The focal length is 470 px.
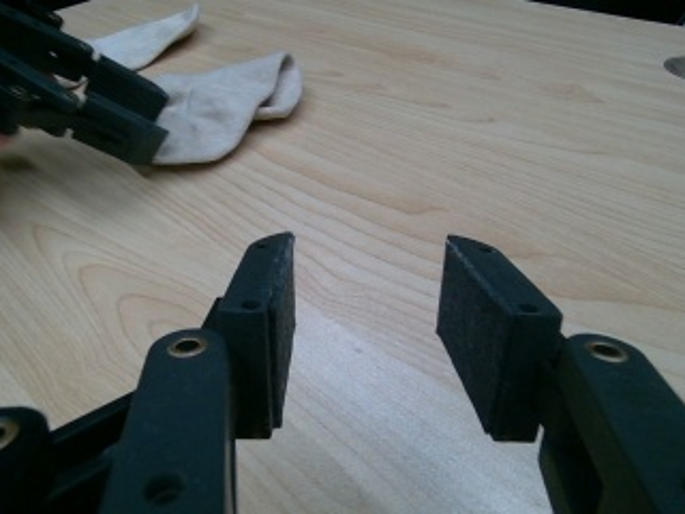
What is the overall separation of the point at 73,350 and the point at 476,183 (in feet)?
0.650

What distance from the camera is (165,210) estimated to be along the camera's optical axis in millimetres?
231

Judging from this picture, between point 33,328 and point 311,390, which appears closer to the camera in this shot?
point 311,390

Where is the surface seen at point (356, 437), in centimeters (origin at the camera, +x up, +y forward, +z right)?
(-5.7, 14.7, 0.4)

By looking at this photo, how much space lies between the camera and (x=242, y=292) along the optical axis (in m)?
0.079

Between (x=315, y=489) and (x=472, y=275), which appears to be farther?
(x=315, y=489)

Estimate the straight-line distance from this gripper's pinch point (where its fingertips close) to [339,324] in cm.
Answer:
7.0

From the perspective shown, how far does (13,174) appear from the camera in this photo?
0.256 meters

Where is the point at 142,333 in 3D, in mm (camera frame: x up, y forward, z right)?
(-29, 177, -77)

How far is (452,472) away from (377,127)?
0.204 metres

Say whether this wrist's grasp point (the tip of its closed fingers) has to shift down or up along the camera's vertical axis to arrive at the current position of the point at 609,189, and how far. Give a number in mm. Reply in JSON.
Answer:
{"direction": "up", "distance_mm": 40}

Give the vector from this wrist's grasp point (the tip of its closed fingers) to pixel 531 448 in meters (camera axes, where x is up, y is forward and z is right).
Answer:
(-0.053, 0.032, 0.052)

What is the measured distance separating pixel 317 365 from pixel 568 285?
107 millimetres

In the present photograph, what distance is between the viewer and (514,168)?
251mm

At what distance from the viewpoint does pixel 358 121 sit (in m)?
0.291

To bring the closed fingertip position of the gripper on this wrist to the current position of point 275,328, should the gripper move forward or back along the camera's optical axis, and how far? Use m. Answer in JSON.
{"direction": "back", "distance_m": 0.035}

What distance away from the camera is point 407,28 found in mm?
402

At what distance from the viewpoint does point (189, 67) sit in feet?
1.168

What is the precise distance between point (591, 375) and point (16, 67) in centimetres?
23.3

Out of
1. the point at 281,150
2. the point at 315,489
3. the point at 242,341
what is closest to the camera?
the point at 242,341

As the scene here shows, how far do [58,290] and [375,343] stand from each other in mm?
136

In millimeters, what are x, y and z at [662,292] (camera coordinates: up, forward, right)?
(-14, 187, 128)

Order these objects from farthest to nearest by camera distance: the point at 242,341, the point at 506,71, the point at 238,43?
the point at 238,43 → the point at 506,71 → the point at 242,341

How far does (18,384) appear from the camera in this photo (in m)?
0.162

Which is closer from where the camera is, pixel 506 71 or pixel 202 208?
pixel 202 208

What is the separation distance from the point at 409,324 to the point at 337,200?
8.2 centimetres

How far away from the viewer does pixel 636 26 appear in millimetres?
395
